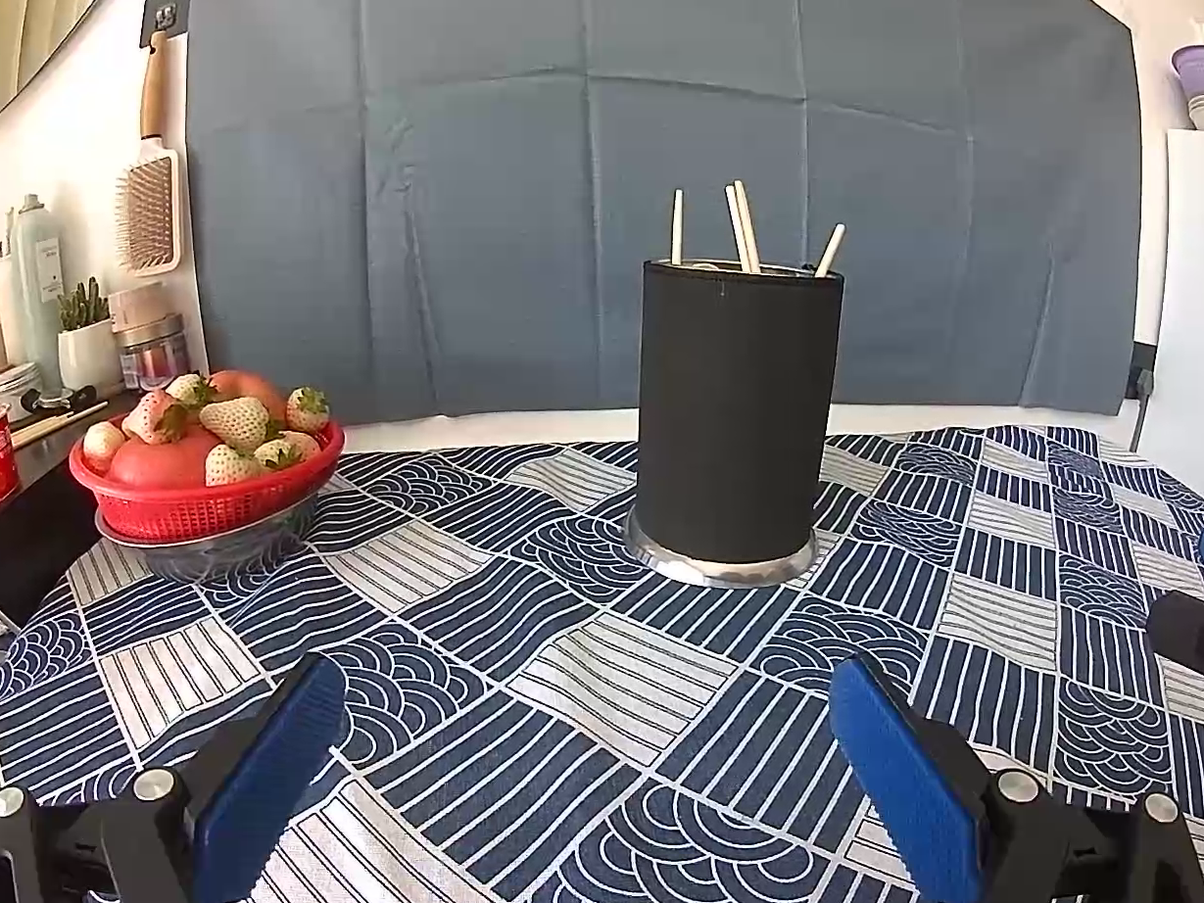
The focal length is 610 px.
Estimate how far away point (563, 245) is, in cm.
49.7
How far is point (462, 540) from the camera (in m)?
0.356
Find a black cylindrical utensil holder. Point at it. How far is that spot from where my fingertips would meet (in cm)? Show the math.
Where the fingertips would meet: pixel (581, 646), depth ≈ 13.1 cm
Black cylindrical utensil holder: pixel (733, 409), depth ≈ 28.0 cm
Ahead = object depth - fingertip depth = 28.0 - 13.1 = 14.9 cm
Right of the fingertips ≈ 7.2 cm
Down from the fingertips ≈ -7.2 cm
Total distance = sqrt(ahead^2 + right^2 + down^2) = sqrt(14.9^2 + 7.2^2 + (-7.2)^2) = 18.0 cm
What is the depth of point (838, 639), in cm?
26.7
